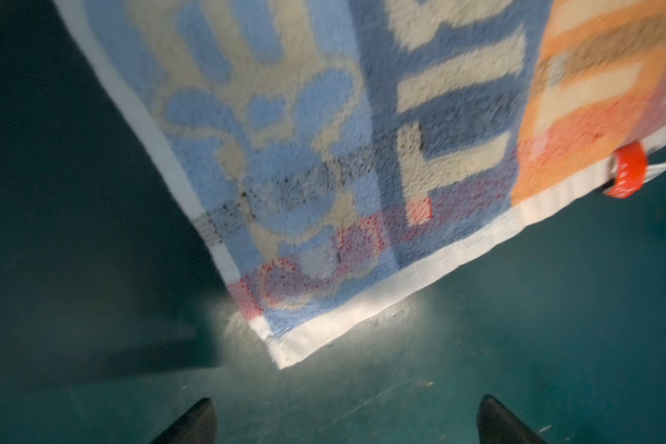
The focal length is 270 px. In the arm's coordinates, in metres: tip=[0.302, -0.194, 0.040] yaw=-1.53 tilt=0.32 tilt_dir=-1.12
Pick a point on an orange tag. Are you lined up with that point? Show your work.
Orange tag: at (629, 155)
Spot straight below the gripper: (327, 339)
Error right in the image ~ 0.144 m
Error up in the image ~ 0.073 m
Image right, in the arm's axes = (cos(yaw), sin(yaw)) = (cos(-1.53), sin(-1.53)) = (0.041, -0.999)
Image up, in the arm's axes = (-sin(yaw), cos(yaw)) = (0.999, 0.041)
Move = error right * image right + error up * image up = 0.144 * (0.041, -0.999) + 0.073 * (0.999, 0.041) = (0.079, -0.141) m
Target = tip + move = (0.302, -0.194) + (0.079, -0.141) = (0.381, -0.335) m
Length of the move = sqrt(0.079**2 + (-0.141)**2) = 0.162 m
Lined up (within 0.02 m)? 0.162 >= 0.02, so no
